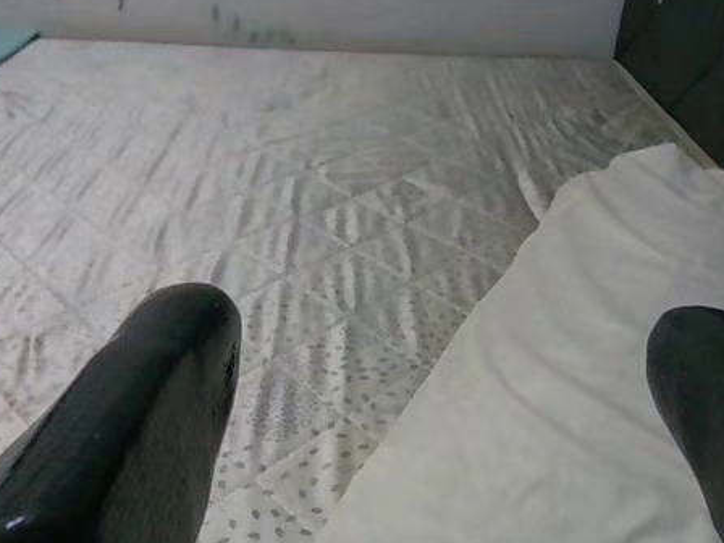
Does point (663, 285) lie farther from the camera than point (293, 144)?
Answer:
No
Point (39, 49) is how far from the camera? Use a full sentence.
Answer:
Point (39, 49) is at a depth of 50.1 inches.
For this image, is the camera closer to point (78, 341) or not, when compared with point (336, 154)?
Answer:
Yes
Please estimate how far point (663, 285) lies from point (336, 154). Use a full sentence.
Answer:
The real-world distance between point (663, 285) and point (336, 154) is approximately 23.0 inches.
depth check: point (333, 118) vs point (555, 399), which is farther
Use a full sentence.
Answer:
Out of point (333, 118) and point (555, 399), the one further from the camera is point (333, 118).
How far is point (293, 144) from point (78, 341)? Use a full sentence.
Answer:
Measured in 3D, the distance from point (293, 144) to point (78, 341) is 18.0 inches.
Say how far point (39, 49) is from point (333, 118). Use a full sentence.
Answer:
From point (39, 49) to point (333, 118) it is 24.0 inches.
